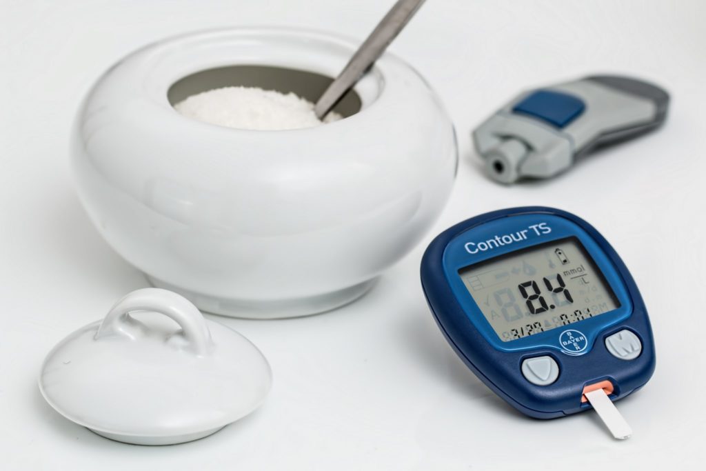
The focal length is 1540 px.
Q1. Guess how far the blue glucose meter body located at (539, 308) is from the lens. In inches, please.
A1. 17.9 in

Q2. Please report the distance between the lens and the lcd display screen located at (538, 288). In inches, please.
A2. 18.1 in

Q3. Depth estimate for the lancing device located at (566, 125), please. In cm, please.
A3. 59.4 cm

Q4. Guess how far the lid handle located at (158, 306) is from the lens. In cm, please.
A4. 42.3 cm

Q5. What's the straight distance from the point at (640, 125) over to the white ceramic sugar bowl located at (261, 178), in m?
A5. 0.227 m

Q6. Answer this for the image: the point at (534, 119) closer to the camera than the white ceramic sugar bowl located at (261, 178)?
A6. no

